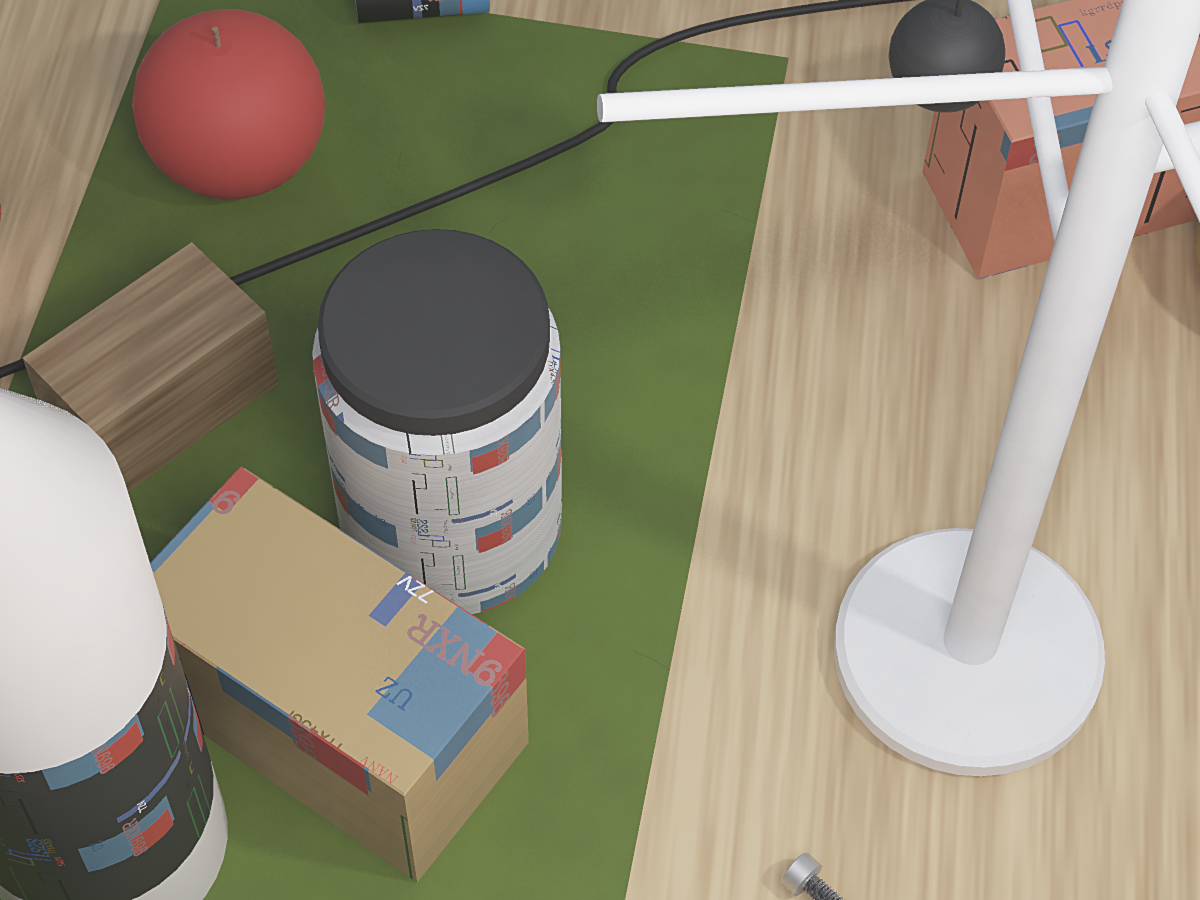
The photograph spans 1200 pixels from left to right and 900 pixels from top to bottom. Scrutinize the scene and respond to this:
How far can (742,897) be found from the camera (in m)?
0.869

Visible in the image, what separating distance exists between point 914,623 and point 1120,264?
254mm

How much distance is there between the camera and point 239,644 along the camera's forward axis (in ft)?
2.730

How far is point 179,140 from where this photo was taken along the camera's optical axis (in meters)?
0.986

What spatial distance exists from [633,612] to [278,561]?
0.504 feet

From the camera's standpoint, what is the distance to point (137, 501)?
955mm

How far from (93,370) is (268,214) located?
13.9cm

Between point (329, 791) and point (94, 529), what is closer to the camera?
point (94, 529)

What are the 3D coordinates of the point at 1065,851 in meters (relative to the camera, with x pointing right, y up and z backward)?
(0.173, -0.150, -0.880)

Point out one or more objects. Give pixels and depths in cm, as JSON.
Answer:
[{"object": "block", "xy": [159, 362], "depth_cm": 93.0}]

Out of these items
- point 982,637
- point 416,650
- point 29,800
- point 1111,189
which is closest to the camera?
point 1111,189

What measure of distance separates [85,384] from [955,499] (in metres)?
0.351

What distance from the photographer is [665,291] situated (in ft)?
3.324

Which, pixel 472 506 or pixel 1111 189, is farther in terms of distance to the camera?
pixel 472 506

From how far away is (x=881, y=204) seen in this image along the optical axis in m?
1.042

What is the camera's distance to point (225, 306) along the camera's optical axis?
944mm

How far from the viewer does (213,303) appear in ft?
3.101

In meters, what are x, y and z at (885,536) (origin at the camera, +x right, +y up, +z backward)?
(0.115, -0.035, -0.952)
